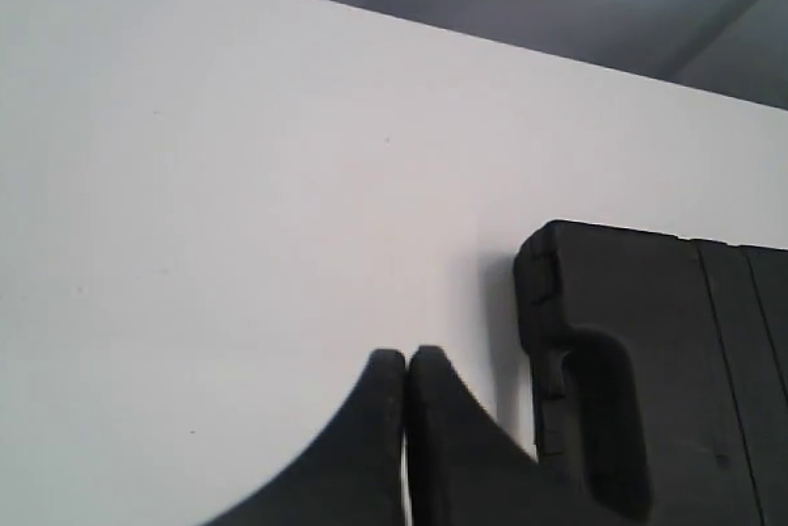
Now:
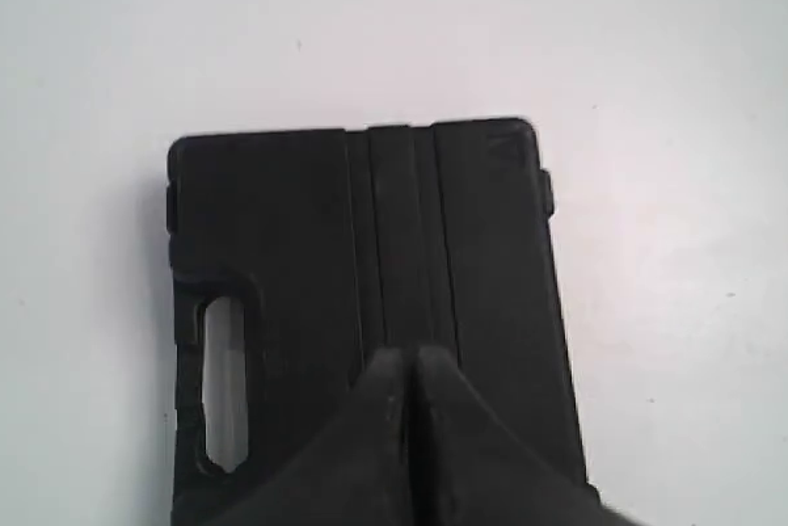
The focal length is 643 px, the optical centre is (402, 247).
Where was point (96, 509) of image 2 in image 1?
[87, 516]
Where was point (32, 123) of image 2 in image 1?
[127, 132]
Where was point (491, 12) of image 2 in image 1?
[545, 145]
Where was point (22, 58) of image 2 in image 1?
[134, 77]
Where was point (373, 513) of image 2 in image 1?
on the gripper
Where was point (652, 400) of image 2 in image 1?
hidden
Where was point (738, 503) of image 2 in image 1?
out of view
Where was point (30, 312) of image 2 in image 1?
[76, 298]
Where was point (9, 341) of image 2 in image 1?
[46, 321]
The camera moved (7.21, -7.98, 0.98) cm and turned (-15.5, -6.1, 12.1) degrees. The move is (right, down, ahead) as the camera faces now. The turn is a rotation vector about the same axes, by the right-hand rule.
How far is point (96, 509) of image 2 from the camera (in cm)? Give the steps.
Match in image 1: (87, 516)
Lens distortion: small
With the camera's turn undone = (87, 516) rotated by (15.5, 6.1, -12.1) degrees = (227, 368)
Disparity in y = 368 − 509 = -141 px
Pixels from centre = 368 − 247 = 121 px
Depth = (focal length × move down − pixels from centre × move ahead) ÷ disparity = (643 × (-7.98) − 121 × 0.98) ÷ (-141) = (-5131.14 − 118.58) ÷ (-141) = -5249.72 ÷ (-141) = 37.2 cm
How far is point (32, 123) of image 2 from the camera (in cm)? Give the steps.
Match in image 1: (127, 132)
Lens distortion: small
With the camera's turn undone = (127, 132) rotated by (15.5, 6.1, -12.1) degrees = (150, 7)
Disparity in x = 150 − 32 = 118 px
Pixels from centre = 150 − 402 = -252 px
Depth = (focal length × move right − pixels from centre × move ahead) ÷ disparity = (643 × 7.21 − (-252) × 0.98) ÷ 118 = (4636.03 − (-246.96)) ÷ 118 = 4882.99 ÷ 118 = 41.4 cm
